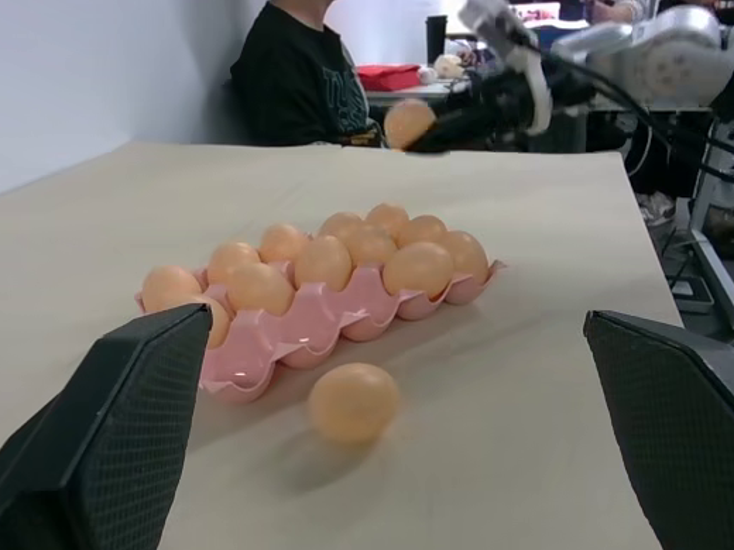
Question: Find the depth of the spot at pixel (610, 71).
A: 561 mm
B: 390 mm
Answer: B: 390 mm

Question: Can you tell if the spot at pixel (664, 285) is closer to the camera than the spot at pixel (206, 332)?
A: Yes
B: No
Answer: B: No

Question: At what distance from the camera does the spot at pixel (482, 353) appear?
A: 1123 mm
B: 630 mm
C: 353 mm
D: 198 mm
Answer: C: 353 mm

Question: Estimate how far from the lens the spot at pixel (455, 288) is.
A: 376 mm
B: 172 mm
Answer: A: 376 mm

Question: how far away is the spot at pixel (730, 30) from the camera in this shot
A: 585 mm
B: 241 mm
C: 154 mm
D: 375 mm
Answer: D: 375 mm

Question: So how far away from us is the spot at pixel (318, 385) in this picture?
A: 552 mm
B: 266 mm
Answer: B: 266 mm

